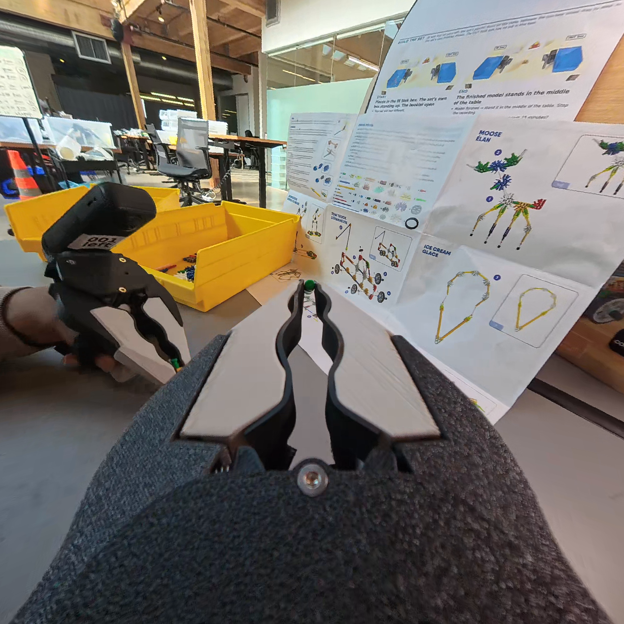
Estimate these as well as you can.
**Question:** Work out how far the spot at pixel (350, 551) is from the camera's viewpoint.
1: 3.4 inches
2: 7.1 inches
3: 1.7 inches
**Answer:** 3: 1.7 inches

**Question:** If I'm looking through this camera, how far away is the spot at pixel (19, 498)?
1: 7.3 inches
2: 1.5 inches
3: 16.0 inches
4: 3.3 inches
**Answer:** 1: 7.3 inches

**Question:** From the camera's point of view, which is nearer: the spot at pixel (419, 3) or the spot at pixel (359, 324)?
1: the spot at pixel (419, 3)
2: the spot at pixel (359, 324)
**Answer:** 2: the spot at pixel (359, 324)

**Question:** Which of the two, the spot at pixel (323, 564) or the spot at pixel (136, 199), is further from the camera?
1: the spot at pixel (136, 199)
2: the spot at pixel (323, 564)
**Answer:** 1: the spot at pixel (136, 199)

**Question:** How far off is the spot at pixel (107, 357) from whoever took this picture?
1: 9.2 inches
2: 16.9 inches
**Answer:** 1: 9.2 inches

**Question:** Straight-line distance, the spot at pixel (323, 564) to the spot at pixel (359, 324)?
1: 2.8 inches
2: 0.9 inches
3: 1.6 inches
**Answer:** 1: 2.8 inches

